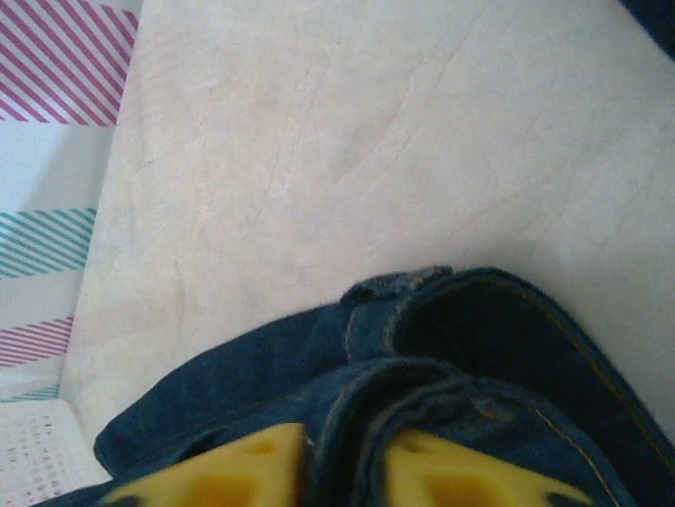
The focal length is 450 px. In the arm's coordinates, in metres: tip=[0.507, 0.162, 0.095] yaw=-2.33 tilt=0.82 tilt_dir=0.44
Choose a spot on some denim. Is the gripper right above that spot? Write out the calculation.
Denim: at (468, 356)
Spot straight below the gripper: (490, 362)
Gap right in the picture ~ -0.006 m
Gap up in the picture ~ 0.001 m
Picture right, in the arm's axes = (cos(yaw), sin(yaw)) = (cos(-2.33), sin(-2.33)) = (-0.688, -0.725)
Picture up, in the arm's axes = (-sin(yaw), cos(yaw)) = (0.725, -0.688)
Move = gap right * picture right + gap up * picture up = -0.006 * (-0.688, -0.725) + 0.001 * (0.725, -0.688) = (0.005, 0.004) m
Goal = tip + move = (0.507, 0.162) + (0.005, 0.004) = (0.512, 0.166) m
Length of the move = sqrt(0.005**2 + 0.004**2) = 0.006 m
Lined up (within 0.02 m)? 0.006 < 0.02, so yes
